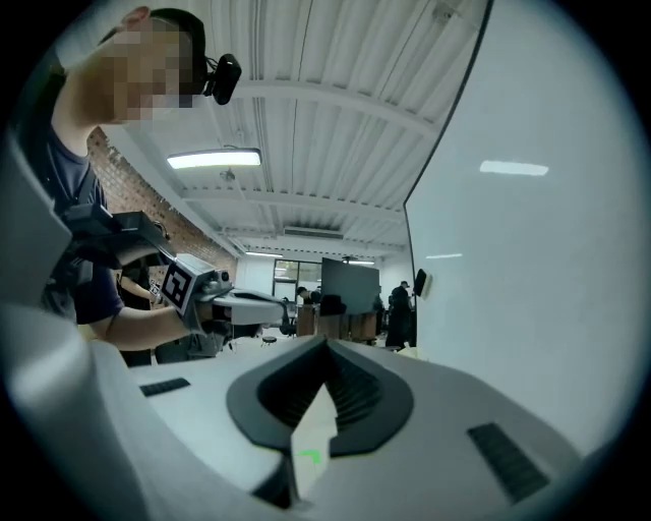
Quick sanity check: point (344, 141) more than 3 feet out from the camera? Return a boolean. True
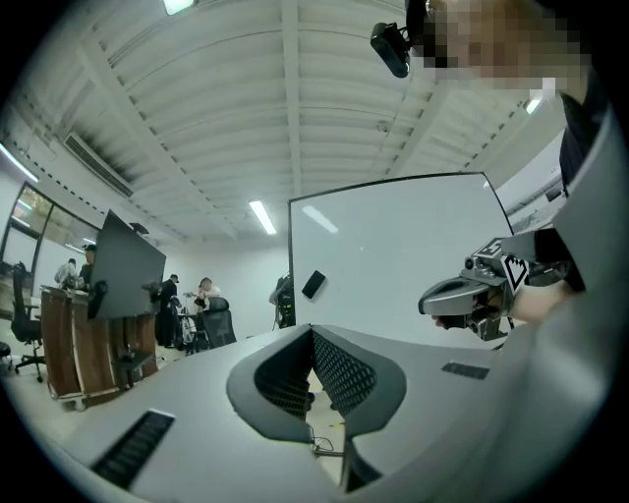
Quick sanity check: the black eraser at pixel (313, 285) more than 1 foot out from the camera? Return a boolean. True
